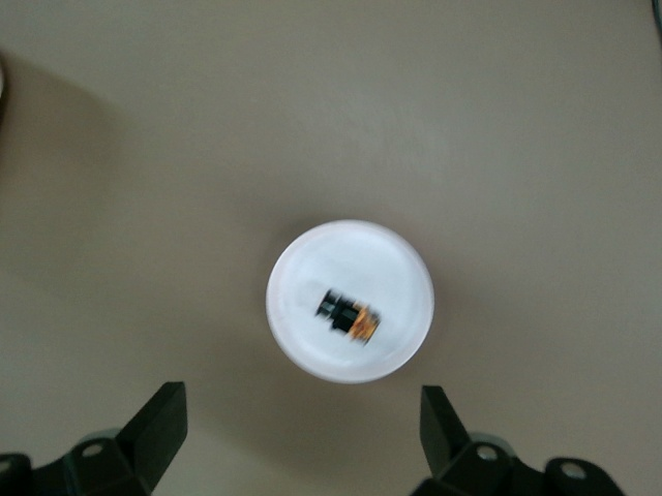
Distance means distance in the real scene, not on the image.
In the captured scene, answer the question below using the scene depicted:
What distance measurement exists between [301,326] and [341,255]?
9.6 centimetres

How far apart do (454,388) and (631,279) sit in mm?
218

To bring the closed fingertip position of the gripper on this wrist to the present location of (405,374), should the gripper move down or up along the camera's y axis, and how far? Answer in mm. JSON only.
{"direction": "down", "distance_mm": 84}

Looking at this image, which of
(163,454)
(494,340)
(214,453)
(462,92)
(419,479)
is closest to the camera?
(163,454)

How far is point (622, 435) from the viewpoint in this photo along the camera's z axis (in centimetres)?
43.7

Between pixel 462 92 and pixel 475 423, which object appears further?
pixel 475 423

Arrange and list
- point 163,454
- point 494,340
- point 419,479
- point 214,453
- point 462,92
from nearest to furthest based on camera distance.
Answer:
point 163,454 < point 462,92 < point 494,340 < point 419,479 < point 214,453

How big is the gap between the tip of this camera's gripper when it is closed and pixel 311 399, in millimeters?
338

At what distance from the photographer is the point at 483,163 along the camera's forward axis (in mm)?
416

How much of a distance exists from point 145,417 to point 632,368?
1.613 ft

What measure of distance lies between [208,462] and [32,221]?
37.6cm

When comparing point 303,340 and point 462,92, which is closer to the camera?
point 462,92

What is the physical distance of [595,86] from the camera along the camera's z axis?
39.2 centimetres

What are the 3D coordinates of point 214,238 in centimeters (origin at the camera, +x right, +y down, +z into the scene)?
(-13.9, -1.3, 46.7)

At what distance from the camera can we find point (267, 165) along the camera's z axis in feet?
1.464

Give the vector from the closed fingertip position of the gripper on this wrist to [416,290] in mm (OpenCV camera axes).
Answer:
(100, -15, 271)

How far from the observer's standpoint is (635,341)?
16.60 inches

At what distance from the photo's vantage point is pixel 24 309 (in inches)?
20.26

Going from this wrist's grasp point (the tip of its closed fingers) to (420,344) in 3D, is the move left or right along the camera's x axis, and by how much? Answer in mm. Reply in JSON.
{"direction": "right", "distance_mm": 109}

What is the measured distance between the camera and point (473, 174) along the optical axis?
0.419m

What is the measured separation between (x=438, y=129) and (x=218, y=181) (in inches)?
9.75

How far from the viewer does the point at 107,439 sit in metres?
0.111

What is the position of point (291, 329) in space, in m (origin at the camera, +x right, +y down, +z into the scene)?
(-0.049, 0.092, 0.463)

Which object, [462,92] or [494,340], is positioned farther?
[494,340]

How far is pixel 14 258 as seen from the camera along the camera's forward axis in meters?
0.506

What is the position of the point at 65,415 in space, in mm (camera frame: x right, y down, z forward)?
(-358, 222, 529)

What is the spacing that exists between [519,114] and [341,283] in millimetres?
256
